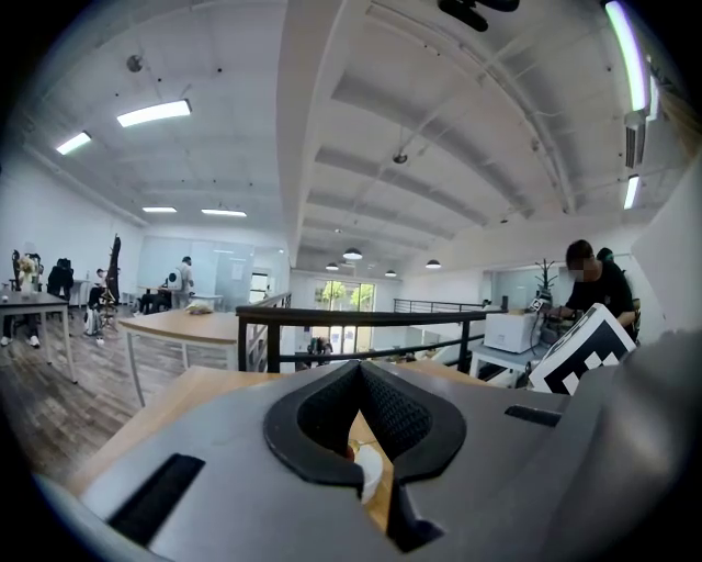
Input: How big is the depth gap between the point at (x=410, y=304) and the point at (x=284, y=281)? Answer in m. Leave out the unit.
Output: 1.33
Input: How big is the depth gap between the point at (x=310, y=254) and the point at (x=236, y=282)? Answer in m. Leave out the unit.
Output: 2.07
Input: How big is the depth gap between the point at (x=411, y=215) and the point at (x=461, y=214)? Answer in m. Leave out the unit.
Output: 0.84
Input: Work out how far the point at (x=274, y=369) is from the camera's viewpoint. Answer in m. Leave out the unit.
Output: 0.67
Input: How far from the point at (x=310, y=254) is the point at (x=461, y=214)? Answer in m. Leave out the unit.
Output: 5.39
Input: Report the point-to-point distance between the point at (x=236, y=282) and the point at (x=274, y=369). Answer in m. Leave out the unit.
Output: 4.87
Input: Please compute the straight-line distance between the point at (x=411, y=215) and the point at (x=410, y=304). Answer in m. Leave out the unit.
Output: 3.52
